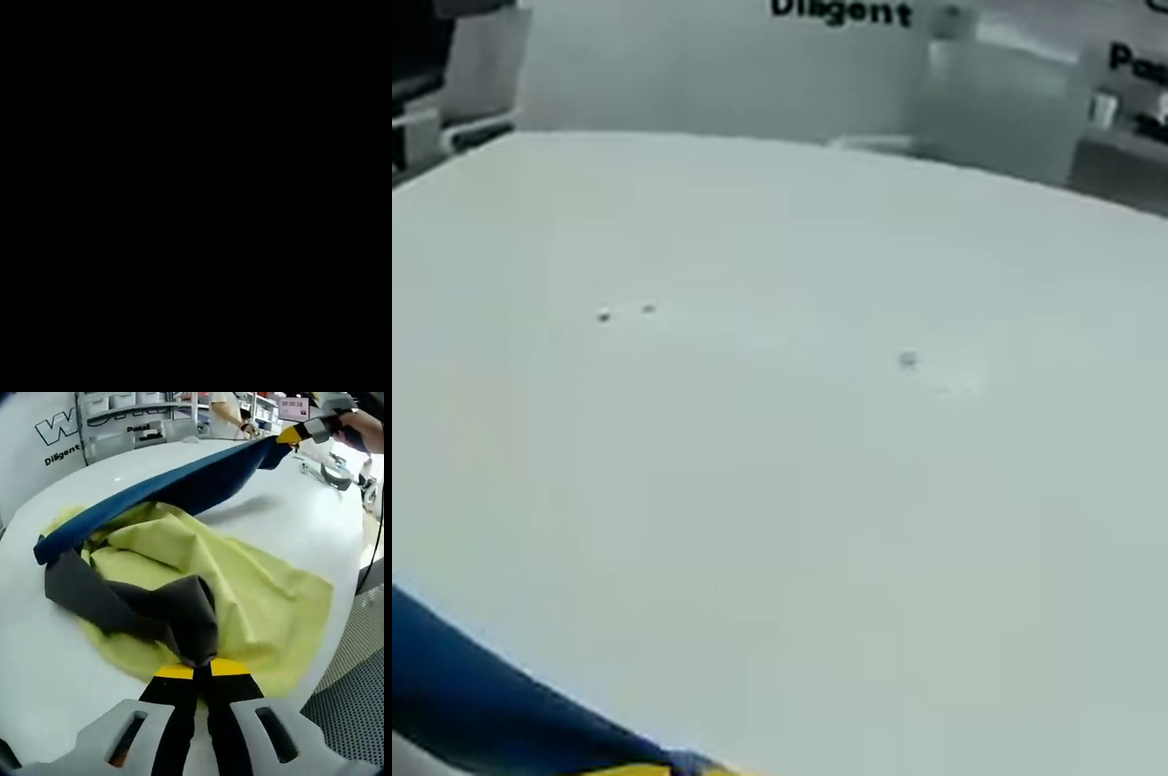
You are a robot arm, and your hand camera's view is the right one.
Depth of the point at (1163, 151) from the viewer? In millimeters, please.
1755 mm
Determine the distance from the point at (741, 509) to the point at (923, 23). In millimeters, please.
1918 mm
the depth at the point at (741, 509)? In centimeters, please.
34.6 cm
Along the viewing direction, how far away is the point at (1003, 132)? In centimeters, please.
170.5 cm
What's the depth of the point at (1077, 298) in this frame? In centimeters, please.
60.2 cm
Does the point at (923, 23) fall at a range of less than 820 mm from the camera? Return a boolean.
false
